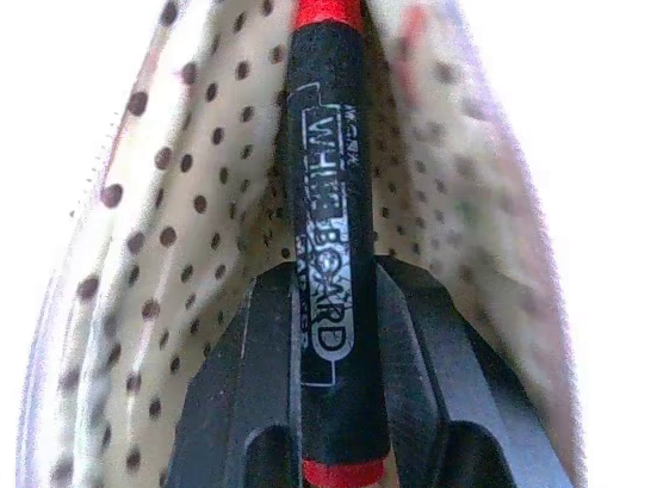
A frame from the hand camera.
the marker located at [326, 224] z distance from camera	9.0 centimeters.
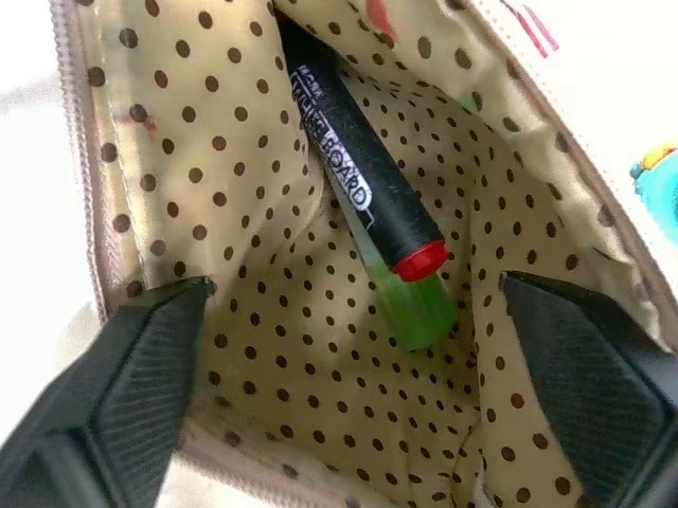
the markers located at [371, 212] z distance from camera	12.9 centimeters.
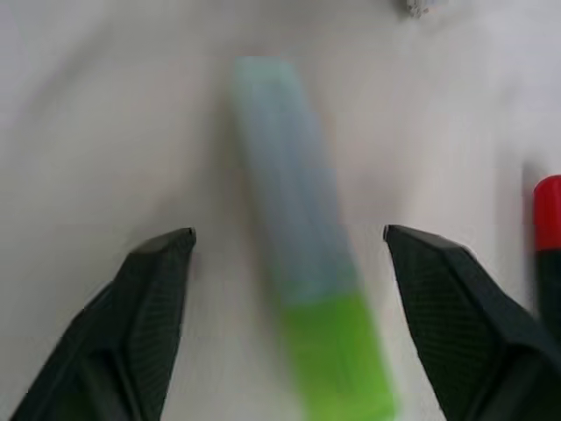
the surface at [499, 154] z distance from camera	15.5 centimeters.
